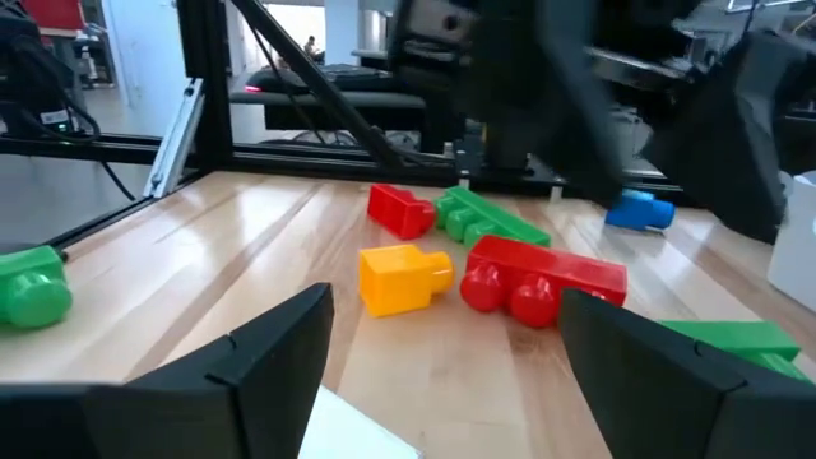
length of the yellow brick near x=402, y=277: 6.1 cm
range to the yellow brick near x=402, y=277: 24.6 cm
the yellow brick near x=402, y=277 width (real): 4.1 cm
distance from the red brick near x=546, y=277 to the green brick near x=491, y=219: 9.4 cm
